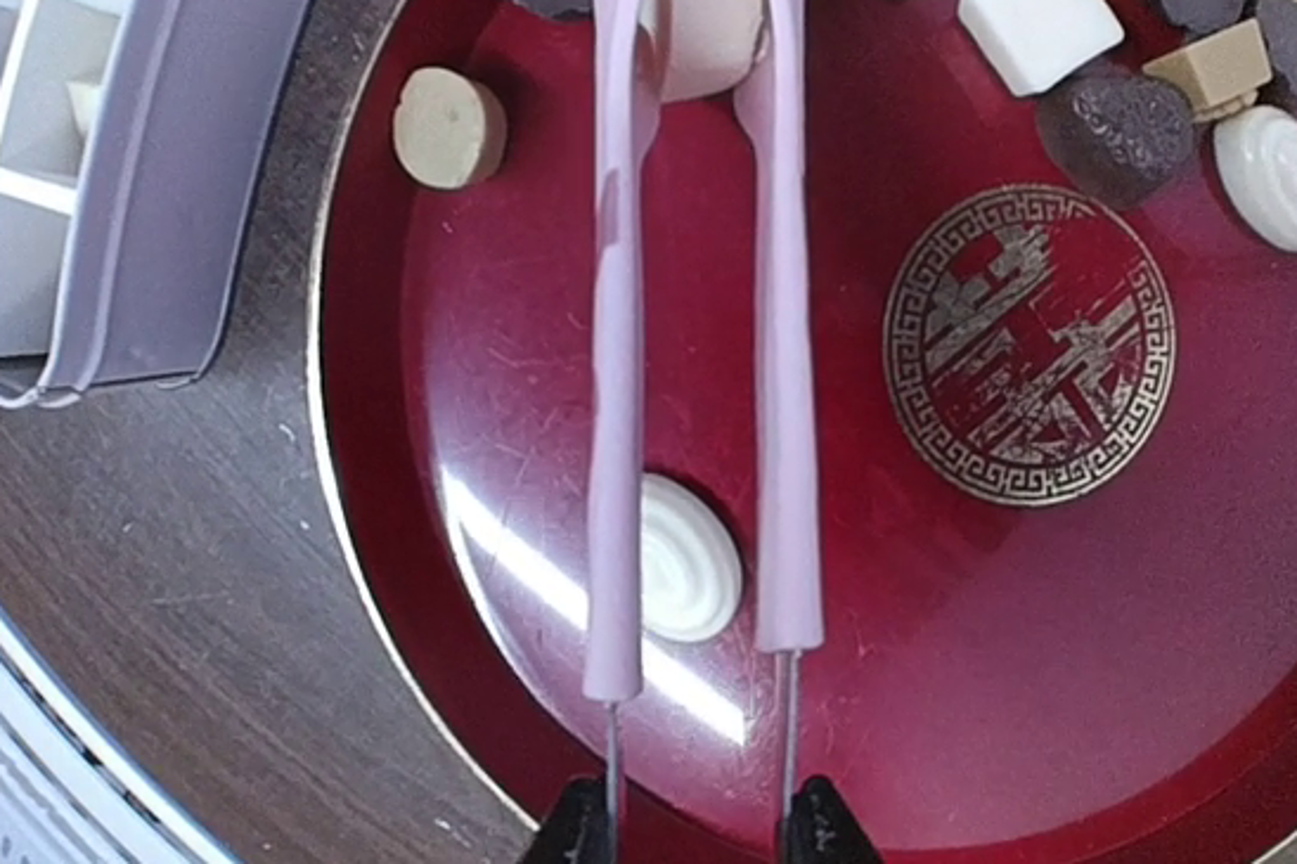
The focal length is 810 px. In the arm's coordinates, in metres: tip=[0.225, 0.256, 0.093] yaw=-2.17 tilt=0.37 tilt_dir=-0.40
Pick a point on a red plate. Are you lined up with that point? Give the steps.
Red plate: at (1082, 706)
Where the gripper would land: (723, 628)
Gap right in the image ≈ 0.088 m
Gap up in the image ≈ -0.031 m
Image right, in the arm's axes = (cos(yaw), sin(yaw)) = (cos(-2.17), sin(-2.17)) = (-0.564, -0.826)
Image up, in the arm's axes = (-sin(yaw), cos(yaw)) = (0.826, -0.564)
Move = gap right · image right + gap up · image up = 0.088 · (-0.564, -0.826) + (-0.031) · (0.826, -0.564) = (-0.075, -0.055) m
Target = tip + move = (0.225, 0.256) + (-0.075, -0.055) = (0.150, 0.201) m
Length of the move = √((-0.075)² + (-0.055)²) = 0.093 m
Lined up (within 0.02 m)? 0.093 ≥ 0.02, so no
